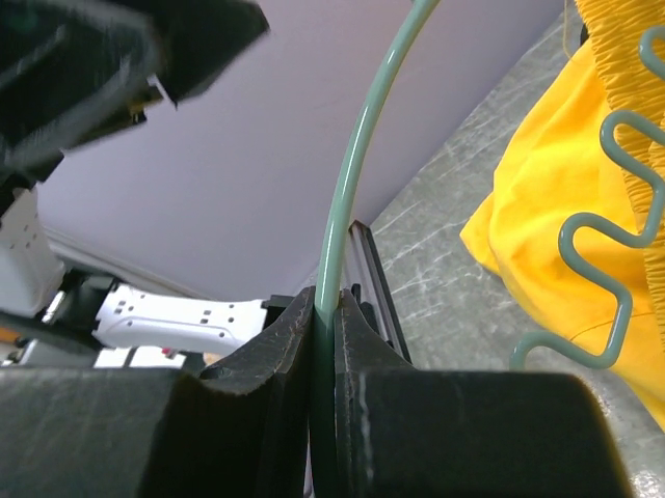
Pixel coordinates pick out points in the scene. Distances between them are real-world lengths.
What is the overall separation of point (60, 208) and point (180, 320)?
14.91 inches

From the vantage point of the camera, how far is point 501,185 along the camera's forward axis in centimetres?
39.5

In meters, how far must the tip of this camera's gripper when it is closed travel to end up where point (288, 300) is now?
0.30

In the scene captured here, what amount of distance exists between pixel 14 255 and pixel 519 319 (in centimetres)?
44.8

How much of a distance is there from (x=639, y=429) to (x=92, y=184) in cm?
71.2

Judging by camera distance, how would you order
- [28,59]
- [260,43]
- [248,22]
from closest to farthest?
[28,59] < [248,22] < [260,43]

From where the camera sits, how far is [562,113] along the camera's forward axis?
12.64 inches

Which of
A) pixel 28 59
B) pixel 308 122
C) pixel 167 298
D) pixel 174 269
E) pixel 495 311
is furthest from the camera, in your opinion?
pixel 174 269

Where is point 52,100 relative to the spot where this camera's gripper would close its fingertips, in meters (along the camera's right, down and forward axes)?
(-0.104, -0.074, 0.004)

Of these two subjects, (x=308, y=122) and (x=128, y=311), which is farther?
(x=308, y=122)

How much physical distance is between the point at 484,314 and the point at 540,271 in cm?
14.6

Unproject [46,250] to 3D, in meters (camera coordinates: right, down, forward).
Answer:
(-0.285, 0.004, 0.391)

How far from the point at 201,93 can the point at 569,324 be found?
24.5 centimetres

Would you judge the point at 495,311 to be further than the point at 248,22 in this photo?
Yes

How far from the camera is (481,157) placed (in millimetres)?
526

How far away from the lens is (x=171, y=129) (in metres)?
0.59

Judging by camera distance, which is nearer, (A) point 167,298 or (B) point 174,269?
(A) point 167,298

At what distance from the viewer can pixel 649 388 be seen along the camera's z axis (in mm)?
202

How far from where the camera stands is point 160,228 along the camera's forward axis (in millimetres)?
683

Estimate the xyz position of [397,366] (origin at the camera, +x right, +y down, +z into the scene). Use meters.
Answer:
(0.011, 0.023, 0.079)

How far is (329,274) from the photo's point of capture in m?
0.12

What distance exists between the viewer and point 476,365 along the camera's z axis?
0.38 m

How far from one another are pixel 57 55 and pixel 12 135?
0.139 feet

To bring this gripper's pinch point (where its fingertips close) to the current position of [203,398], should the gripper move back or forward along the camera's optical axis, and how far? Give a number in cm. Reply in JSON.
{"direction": "back", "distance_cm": 11.3}

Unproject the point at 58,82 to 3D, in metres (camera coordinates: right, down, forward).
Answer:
(-0.104, -0.061, 0.148)

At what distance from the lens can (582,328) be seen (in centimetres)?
23.1

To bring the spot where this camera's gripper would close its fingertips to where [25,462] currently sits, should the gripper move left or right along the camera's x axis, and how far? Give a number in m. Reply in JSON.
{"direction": "left", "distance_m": 0.018}
